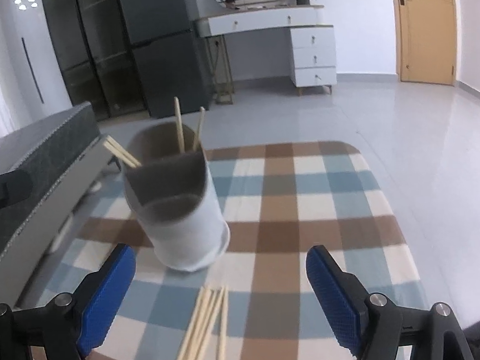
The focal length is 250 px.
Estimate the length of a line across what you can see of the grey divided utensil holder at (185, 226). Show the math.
Actual size ≈ 20.3 cm
Opposite edges: (150, 127), (195, 270)
Size in the image = sqrt((195 - 150)^2 + (270 - 127)^2) = 150 px
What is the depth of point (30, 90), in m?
1.942
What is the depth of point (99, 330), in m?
0.067
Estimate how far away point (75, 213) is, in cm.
110.5
